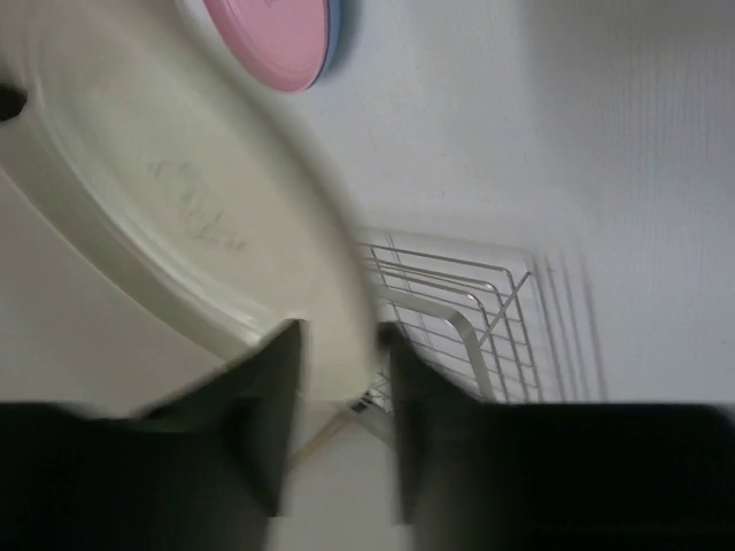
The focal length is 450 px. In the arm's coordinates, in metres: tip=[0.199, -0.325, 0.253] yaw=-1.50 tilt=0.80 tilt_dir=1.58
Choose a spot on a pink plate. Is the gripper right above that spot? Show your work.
Pink plate: at (277, 37)
Spot straight below the gripper: (647, 95)
Offset right in the picture ≈ -0.357 m
Offset up in the picture ≈ -0.057 m, ignoring height (the point only appears above the landing spot because of the viewpoint)
Picture right, in the arm's axes = (cos(yaw), sin(yaw)) = (cos(-1.50), sin(-1.50)) = (0.071, -0.997)
Picture up, in the arm's axes = (-sin(yaw), cos(yaw)) = (0.997, 0.071)
Move = offset right * picture right + offset up * picture up = -0.357 * (0.071, -0.997) + (-0.057) * (0.997, 0.071) = (-0.082, 0.352) m
Target = tip + move = (0.199, -0.325) + (-0.082, 0.352) = (0.117, 0.027) m
Length of the move = sqrt((-0.082)^2 + 0.352^2) = 0.361 m
Lined up (within 0.02 m)? 0.361 >= 0.02, so no
